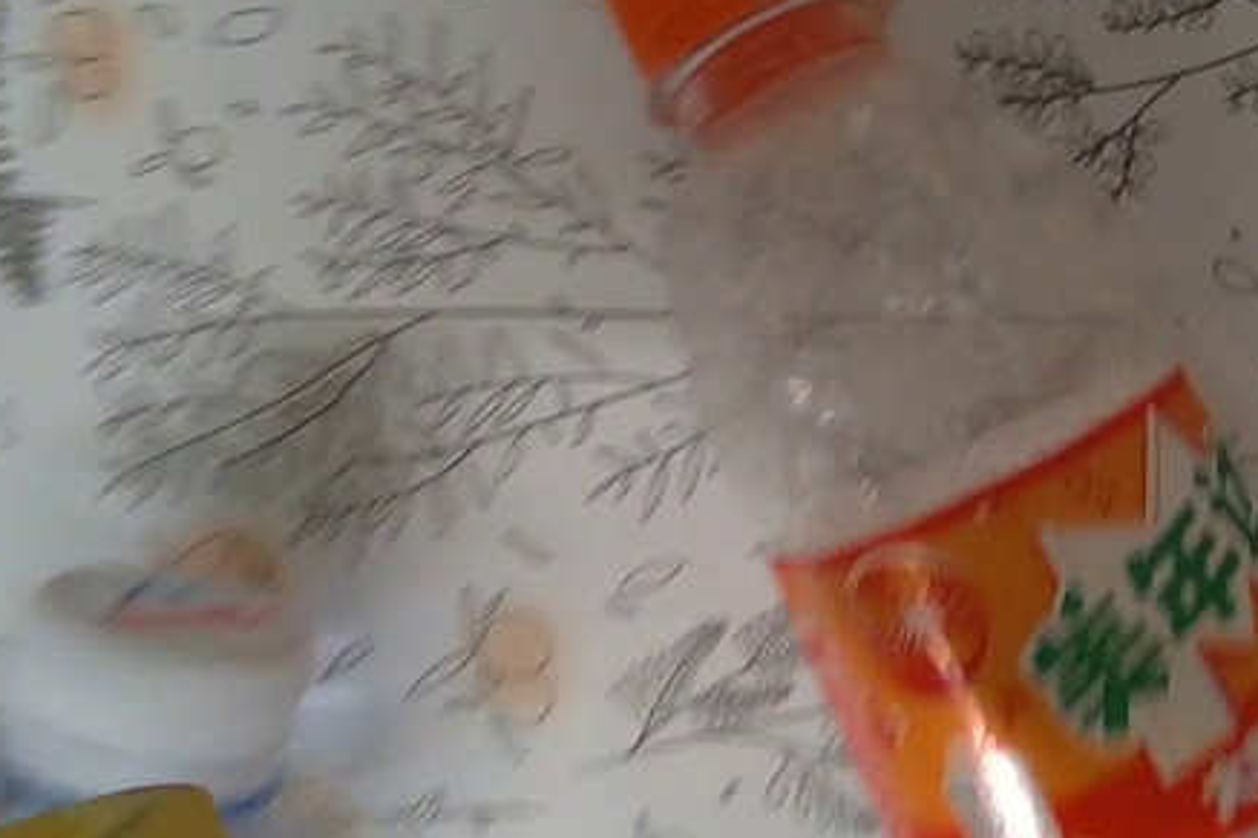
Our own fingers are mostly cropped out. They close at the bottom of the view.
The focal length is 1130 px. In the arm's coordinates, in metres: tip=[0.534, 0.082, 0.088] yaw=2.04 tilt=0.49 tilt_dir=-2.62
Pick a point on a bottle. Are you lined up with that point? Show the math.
Bottle: pixel (1089, 669)
Going straight down, the gripper lands at: (795, 676)
Gap right in the picture ~ 0.027 m
Gap up in the picture ~ 0.011 m
Picture right, in the arm's axes = (cos(yaw), sin(yaw)) = (cos(2.04), sin(2.04)) = (-0.452, 0.892)
Picture up, in the arm's axes = (-sin(yaw), cos(yaw)) = (-0.892, -0.452)
Move = gap right * picture right + gap up * picture up = 0.027 * (-0.452, 0.892) + 0.011 * (-0.892, -0.452) = (-0.022, 0.019) m
Goal = tip + move = (0.534, 0.082) + (-0.022, 0.019) = (0.512, 0.101) m
Distance to move = sqrt((-0.022)**2 + 0.019**2) = 0.029 m
Lined up (within 0.02 m)? 0.029 >= 0.02, so no
